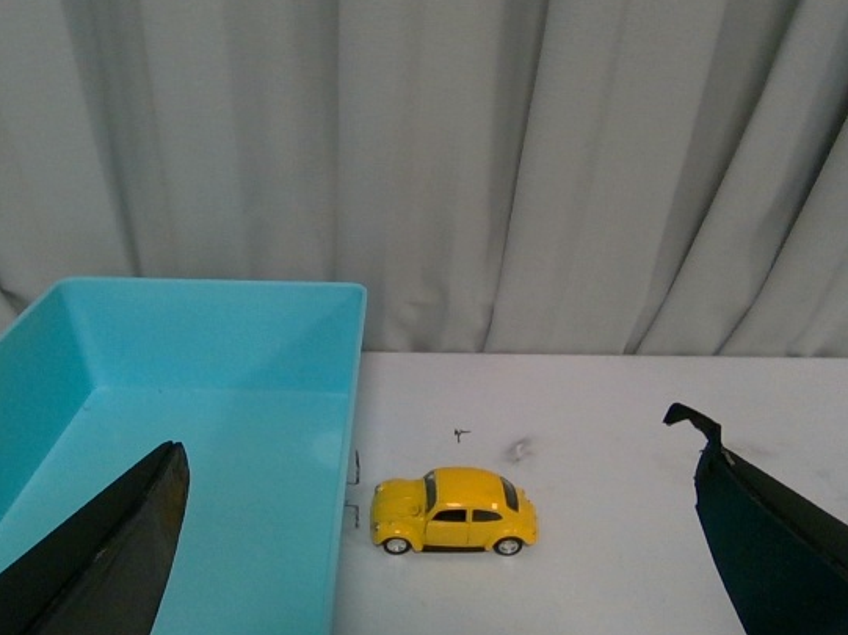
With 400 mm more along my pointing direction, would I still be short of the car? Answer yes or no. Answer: No
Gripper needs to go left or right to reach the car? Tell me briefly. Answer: To line up with the car, the gripper must shift right.
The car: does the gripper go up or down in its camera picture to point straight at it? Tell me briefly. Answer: In this camera frame, the fingers aim at the car once they move down.
